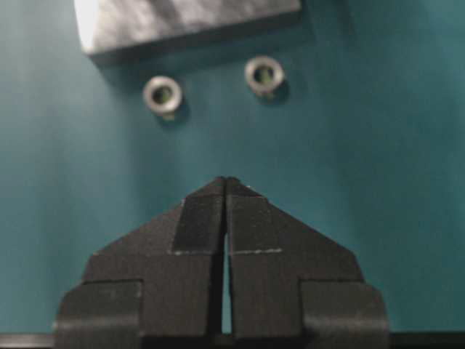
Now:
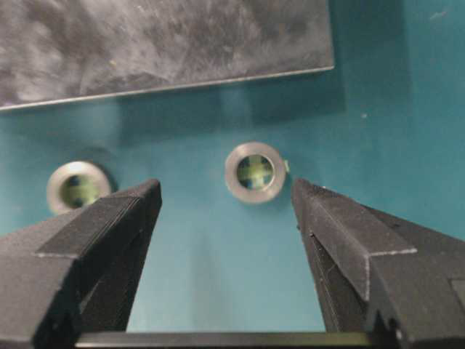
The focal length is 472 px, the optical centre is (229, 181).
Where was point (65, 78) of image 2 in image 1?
[156, 26]
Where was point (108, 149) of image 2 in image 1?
[178, 75]
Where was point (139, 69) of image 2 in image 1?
[195, 18]
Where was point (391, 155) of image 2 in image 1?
[347, 62]
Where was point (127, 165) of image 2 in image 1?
[189, 83]
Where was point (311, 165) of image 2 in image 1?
[299, 72]
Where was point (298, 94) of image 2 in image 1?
[286, 34]
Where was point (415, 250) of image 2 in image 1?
on the gripper
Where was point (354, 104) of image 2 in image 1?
[320, 36]
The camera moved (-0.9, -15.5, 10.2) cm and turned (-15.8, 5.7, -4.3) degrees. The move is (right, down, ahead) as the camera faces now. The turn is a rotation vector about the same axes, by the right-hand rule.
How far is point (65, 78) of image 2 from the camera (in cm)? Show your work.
Match in image 1: (156, 26)
Lens distortion: small
Without the rotation = (156, 26) rotated by (15.8, -5.7, 4.3) degrees = (111, -151)
Parallax in y = -151 - 78 = -229 px
Pixels from centre = -151 - 181 = -332 px
Depth = (focal length × move down - pixels from centre × move ahead) / parallax = (472 × (-15.5) - (-332) × 10.2) / (-229) = (-7316 - (-3386.4)) / (-229) = -3929.6 / (-229) = 17.2 cm
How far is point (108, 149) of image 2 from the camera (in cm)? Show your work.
Match in image 1: (178, 75)
Lens distortion: small
Without the rotation = (178, 75) rotated by (15.8, -5.7, 4.3) degrees = (136, -84)
Parallax in y = -84 - 149 = -233 px
Pixels from centre = -84 - 181 = -265 px
Depth = (focal length × move down - pixels from centre × move ahead) / parallax = (472 × (-15.5) - (-265) × 10.2) / (-233) = (-7316 - (-2703)) / (-233) = -4613 / (-233) = 19.8 cm
